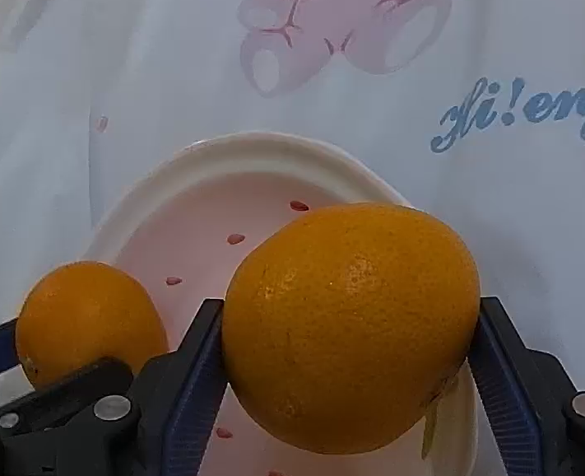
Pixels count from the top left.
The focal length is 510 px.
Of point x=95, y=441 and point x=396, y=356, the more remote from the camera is point x=396, y=356.
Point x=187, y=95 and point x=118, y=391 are 155 mm apart.
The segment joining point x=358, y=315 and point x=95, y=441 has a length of 53 mm.
